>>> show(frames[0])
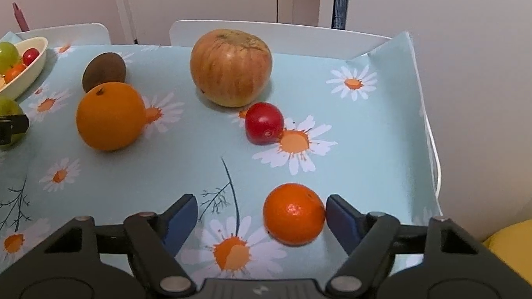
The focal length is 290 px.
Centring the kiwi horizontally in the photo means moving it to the right.
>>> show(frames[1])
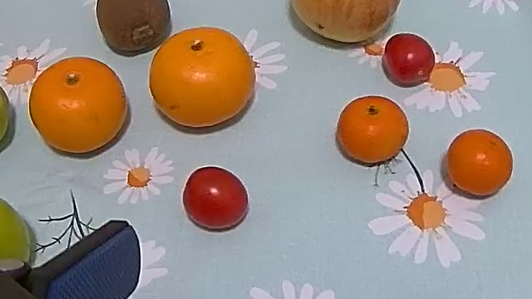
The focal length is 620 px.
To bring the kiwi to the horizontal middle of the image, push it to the right.
